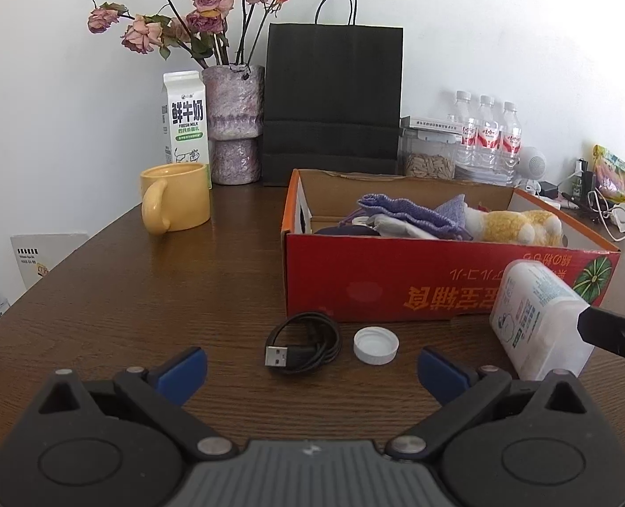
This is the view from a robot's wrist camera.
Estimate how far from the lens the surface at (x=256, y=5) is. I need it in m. 0.566 m
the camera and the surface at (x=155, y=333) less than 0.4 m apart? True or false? True
